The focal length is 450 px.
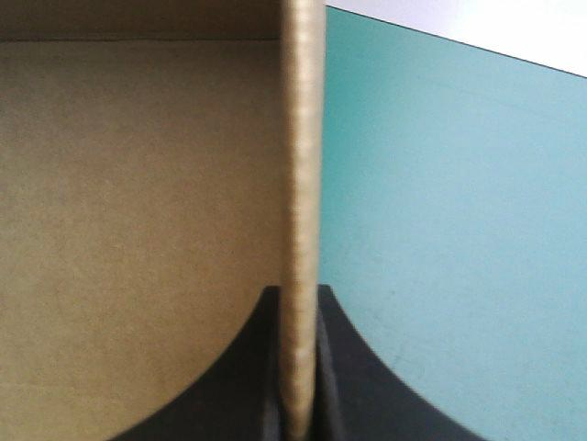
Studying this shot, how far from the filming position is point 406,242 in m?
0.354

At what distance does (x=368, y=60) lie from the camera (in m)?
0.434

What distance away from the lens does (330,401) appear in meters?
0.071

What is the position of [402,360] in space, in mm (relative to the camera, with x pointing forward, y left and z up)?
(318, -76, -112)

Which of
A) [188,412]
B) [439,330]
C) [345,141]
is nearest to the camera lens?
[188,412]

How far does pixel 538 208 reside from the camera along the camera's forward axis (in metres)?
0.356

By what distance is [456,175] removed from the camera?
37.4 cm

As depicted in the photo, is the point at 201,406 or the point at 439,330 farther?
the point at 439,330

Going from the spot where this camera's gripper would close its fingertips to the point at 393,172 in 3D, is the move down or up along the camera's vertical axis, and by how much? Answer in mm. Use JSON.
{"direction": "up", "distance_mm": 55}

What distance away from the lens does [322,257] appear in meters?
0.355

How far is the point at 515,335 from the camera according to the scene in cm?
31.8

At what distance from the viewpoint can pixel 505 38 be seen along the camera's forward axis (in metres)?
0.428

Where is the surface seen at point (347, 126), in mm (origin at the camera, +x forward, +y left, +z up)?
(404, -49, 65)

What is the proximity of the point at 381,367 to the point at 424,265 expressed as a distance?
0.277 meters

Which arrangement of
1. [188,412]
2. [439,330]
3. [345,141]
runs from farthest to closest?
1. [345,141]
2. [439,330]
3. [188,412]

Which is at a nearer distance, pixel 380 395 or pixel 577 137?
pixel 380 395

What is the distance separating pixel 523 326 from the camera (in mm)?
320

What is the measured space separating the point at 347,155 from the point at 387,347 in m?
0.160

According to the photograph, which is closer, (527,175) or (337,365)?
(337,365)

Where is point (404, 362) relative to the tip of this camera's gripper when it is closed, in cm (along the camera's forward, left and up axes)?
(19.5, -7.6, -8.1)

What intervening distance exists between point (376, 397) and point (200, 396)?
0.089 ft

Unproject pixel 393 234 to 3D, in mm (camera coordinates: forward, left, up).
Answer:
(357, -79, -28)

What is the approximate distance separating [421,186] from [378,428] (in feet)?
1.074

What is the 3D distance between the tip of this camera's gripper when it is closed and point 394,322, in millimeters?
227

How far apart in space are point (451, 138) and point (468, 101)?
0.042 meters

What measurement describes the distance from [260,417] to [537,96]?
417 millimetres

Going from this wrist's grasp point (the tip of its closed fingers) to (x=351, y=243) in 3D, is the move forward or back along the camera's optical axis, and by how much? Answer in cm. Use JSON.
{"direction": "forward", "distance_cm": 23.5}
